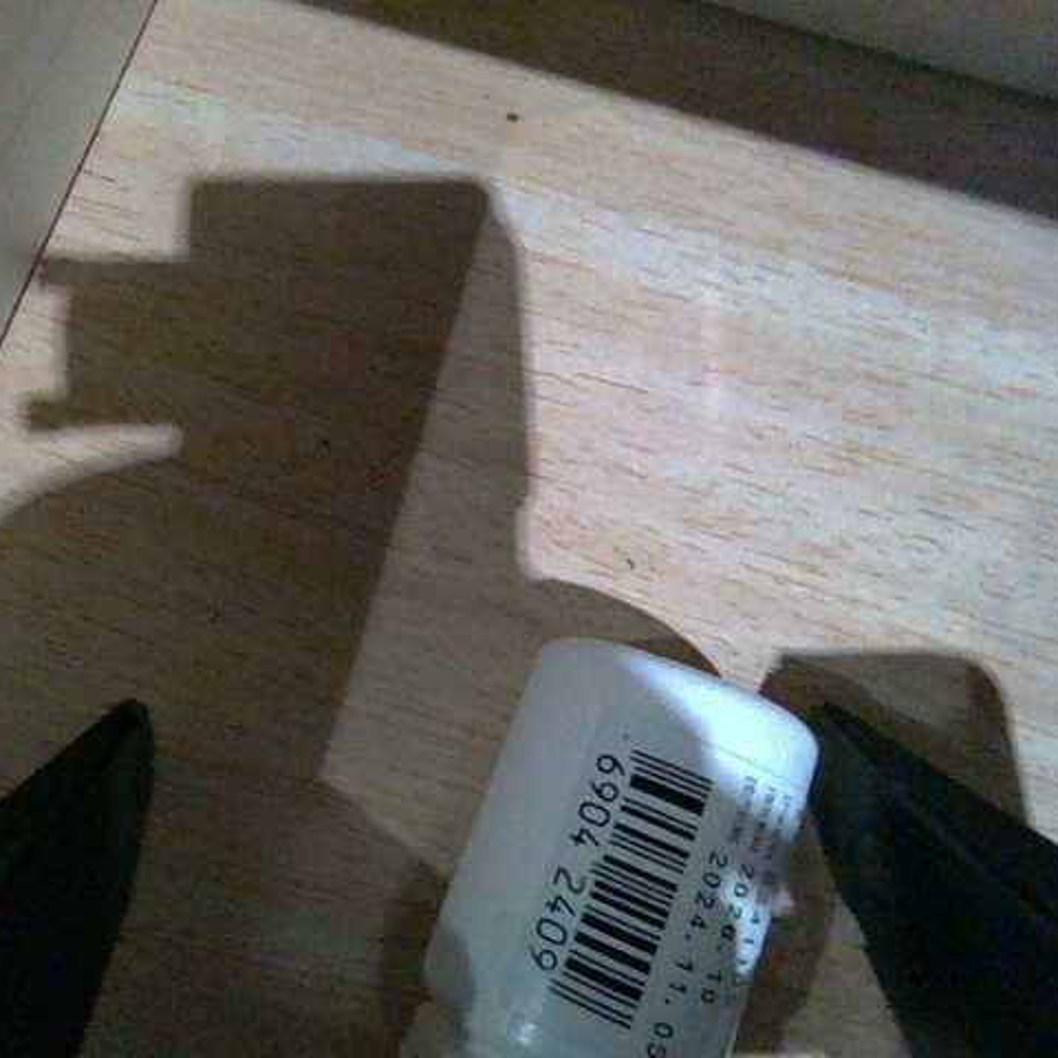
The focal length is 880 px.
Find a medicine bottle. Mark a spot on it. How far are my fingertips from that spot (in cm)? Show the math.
Where the fingertips would meet: pixel (470, 736), depth ≈ 10.0 cm
Medicine bottle: pixel (622, 862), depth ≈ 8.2 cm
Forward = object depth − fingertip depth = 8.2 − 10.0 = -1.8 cm
Right of the fingertips ≈ 1.3 cm
Down from the fingertips ≈ 0.8 cm
Distance = √(forward² + right² + down²) = √((-1.8)² + 1.3² + 0.8²) = 2.4 cm
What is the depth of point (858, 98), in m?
0.132
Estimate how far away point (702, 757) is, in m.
0.085
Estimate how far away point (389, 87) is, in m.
0.132
